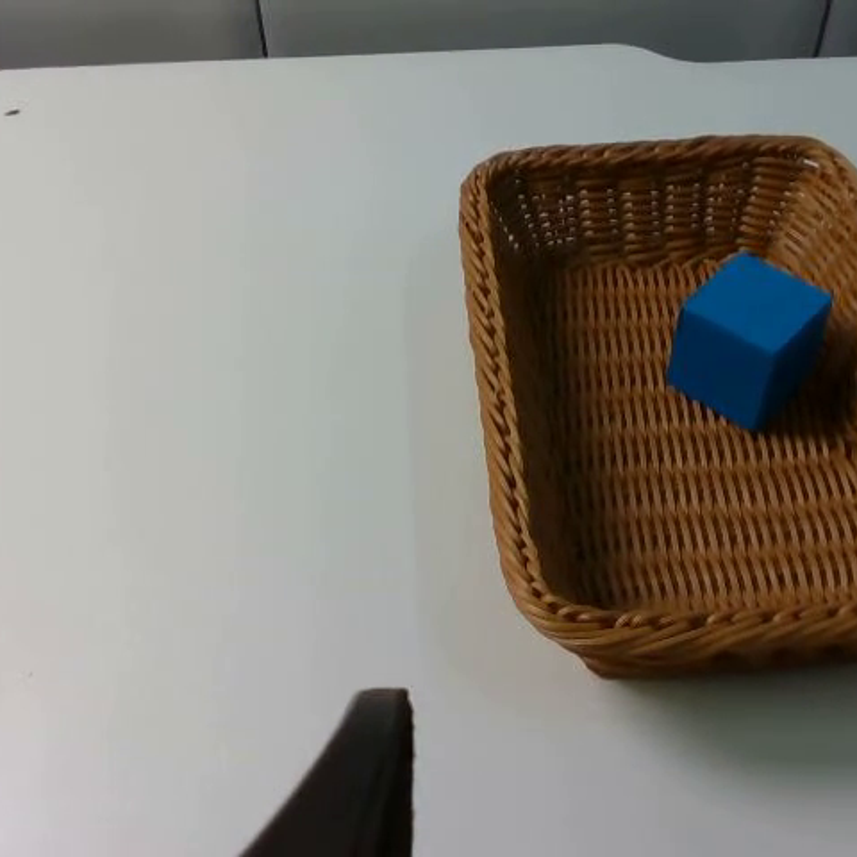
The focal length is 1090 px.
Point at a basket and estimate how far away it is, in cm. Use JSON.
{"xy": [670, 540], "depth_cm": 47.7}
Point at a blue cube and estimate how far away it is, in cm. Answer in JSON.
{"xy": [750, 329], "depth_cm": 48.4}
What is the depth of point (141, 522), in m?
0.50
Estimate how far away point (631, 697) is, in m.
0.44
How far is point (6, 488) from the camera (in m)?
0.52
